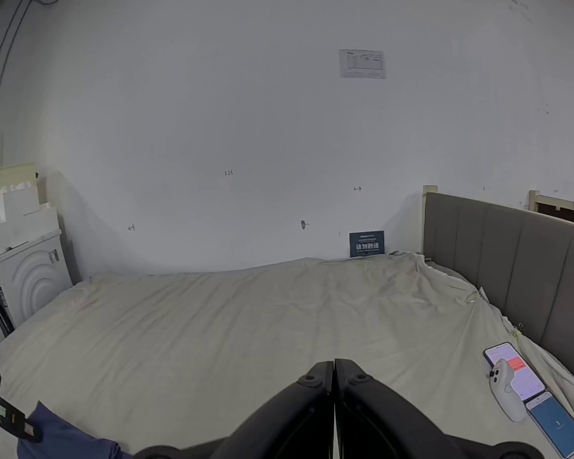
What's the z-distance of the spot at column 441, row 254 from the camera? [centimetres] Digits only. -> 86
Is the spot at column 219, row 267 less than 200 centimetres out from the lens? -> Yes
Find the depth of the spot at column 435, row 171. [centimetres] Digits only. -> 110
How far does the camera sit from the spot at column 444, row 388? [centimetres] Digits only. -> 34
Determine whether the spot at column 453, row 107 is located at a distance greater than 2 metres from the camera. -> No
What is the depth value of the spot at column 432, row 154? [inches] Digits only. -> 43
